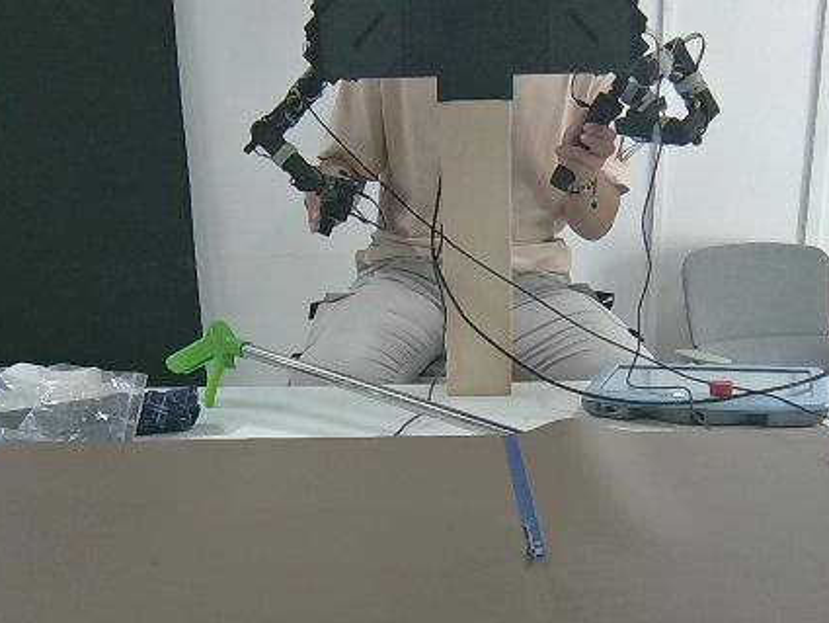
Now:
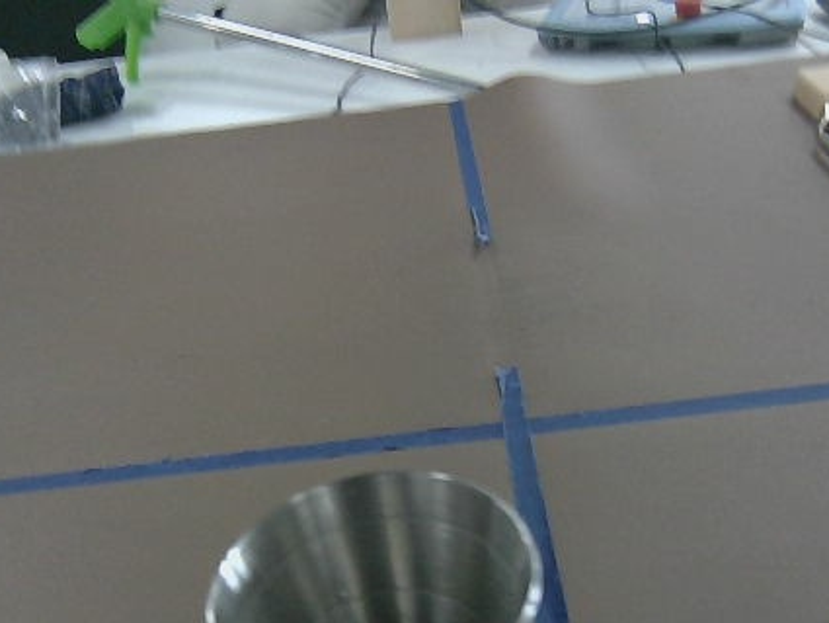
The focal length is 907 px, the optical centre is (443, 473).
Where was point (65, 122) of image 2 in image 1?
[140, 431]
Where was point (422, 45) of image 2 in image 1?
[474, 401]
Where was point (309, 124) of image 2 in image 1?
[370, 440]
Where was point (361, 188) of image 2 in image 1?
[417, 498]
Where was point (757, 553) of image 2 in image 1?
out of view
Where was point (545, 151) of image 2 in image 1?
[595, 483]
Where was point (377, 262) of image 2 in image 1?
[429, 562]
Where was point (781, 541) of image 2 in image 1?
out of view
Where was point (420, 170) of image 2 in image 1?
[475, 488]
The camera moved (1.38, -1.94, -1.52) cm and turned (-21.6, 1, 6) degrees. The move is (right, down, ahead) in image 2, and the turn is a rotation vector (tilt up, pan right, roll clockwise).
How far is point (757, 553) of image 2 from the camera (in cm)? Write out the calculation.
In image 1: out of view, so can't triangulate
Estimated depth ≈ 28.2 cm
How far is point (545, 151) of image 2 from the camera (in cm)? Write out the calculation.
In image 1: (595, 483)
Lens distortion: small
With the camera's turn undone = (595, 483) rotated by (21.6, -1, -6) degrees = (571, 110)
Parallax in y = 110 − 151 = -41 px
Pixels from centre = 110 − 473 = -363 px
Depth = (focal length × move down − pixels from centre × move ahead) / parallax = (907 × (-1.94) − (-363) × (-1.52)) / (-41) = (-1759.58 − 551.76) / (-41) = -2311.34 / (-41) = 56.4 cm
